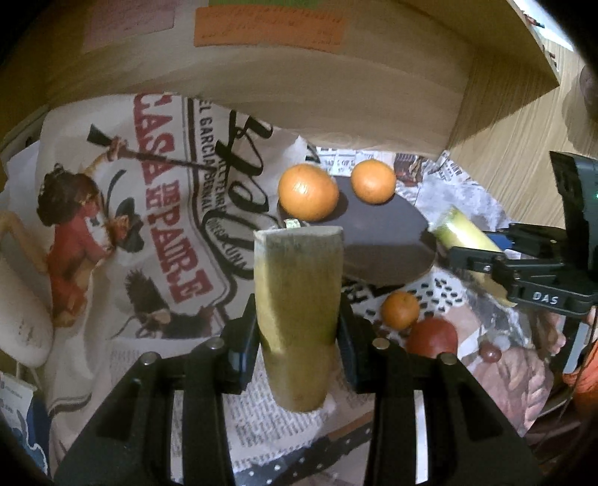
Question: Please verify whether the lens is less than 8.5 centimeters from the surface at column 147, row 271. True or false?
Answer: False

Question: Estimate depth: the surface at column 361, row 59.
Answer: 26.3 centimeters

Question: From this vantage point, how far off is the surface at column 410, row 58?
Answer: 26.5 centimeters

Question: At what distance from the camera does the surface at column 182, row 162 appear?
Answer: 19.5 centimeters

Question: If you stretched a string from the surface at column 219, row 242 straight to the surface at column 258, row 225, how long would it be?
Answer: 4.7 centimeters

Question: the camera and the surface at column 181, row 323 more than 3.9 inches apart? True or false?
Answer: True

